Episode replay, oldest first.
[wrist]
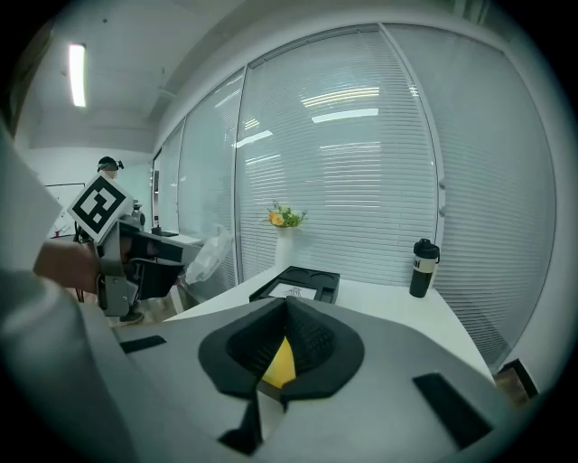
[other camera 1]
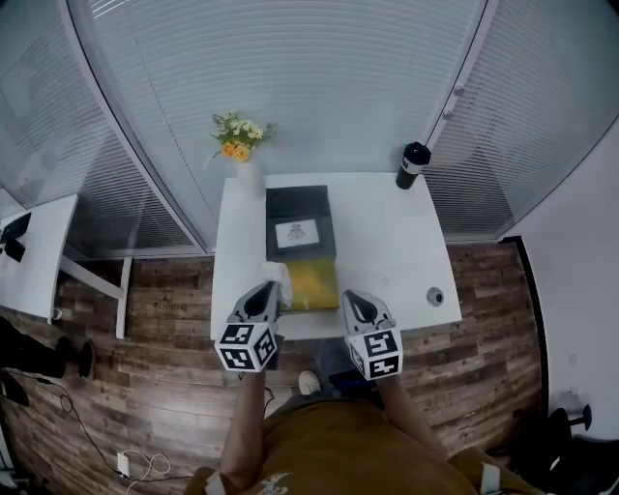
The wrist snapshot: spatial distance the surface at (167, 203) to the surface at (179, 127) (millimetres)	1171
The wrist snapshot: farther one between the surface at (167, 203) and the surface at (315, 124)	surface at (167, 203)
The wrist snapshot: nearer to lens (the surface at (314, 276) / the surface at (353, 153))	surface at (314, 276)
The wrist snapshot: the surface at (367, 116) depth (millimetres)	468
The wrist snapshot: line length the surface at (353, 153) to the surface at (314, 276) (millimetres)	540
